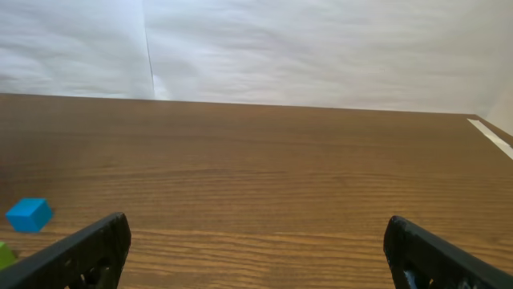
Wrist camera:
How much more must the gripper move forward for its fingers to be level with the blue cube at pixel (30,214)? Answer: I'd say 14.1 cm.
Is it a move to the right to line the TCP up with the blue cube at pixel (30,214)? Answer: no
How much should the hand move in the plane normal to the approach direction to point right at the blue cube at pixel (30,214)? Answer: You'd move 25.3 cm left and 12.8 cm down.
